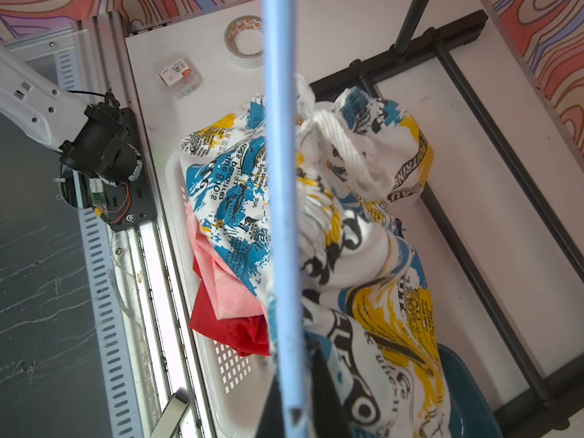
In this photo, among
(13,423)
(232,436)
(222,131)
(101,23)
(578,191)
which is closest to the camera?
(232,436)

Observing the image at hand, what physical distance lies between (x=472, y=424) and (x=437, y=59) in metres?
0.556

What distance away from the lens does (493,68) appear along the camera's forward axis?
54.2 cm

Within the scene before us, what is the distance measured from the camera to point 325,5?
0.569 m

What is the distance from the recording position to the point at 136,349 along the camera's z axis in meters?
0.447

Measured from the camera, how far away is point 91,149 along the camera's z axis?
385 mm

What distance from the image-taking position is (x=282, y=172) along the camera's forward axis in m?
0.067

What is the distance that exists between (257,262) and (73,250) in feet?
1.093

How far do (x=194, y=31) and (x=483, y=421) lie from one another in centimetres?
74.1

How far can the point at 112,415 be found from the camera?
43.0 centimetres

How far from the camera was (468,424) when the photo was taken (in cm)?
40.2

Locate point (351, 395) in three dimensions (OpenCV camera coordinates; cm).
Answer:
(2.1, 5.9, 10.8)

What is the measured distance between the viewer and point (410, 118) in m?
0.260

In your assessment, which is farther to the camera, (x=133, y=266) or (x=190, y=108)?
(x=190, y=108)

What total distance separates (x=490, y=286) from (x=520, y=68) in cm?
39.9

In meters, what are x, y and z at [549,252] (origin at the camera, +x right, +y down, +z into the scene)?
(0.419, 0.049, 0.470)

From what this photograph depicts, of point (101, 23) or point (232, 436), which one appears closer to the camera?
point (232, 436)
